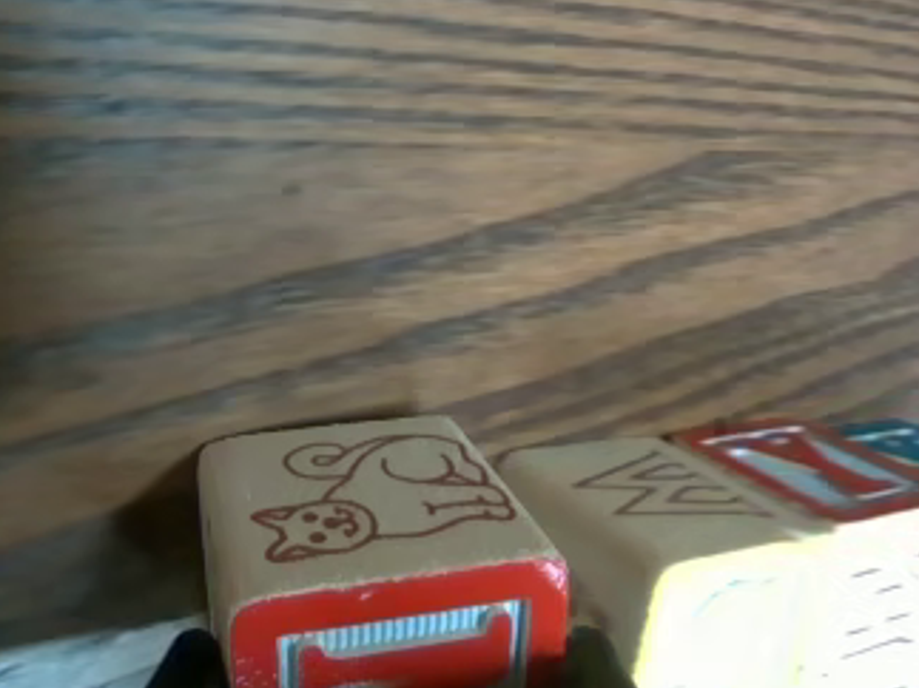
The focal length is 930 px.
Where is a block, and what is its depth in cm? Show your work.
Pixel: (388, 578)
Endpoints: (226, 655), (567, 605)
Apparent span = √((567 - 226)² + (655 - 605)²) = 345 px
Real span ≈ 3.0 cm
Depth = focal length × real span / apparent span = 930 × 3.0 / 345 = 8.1 cm
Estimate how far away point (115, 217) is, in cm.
8.9
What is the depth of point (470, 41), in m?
0.10
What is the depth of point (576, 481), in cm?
11.7
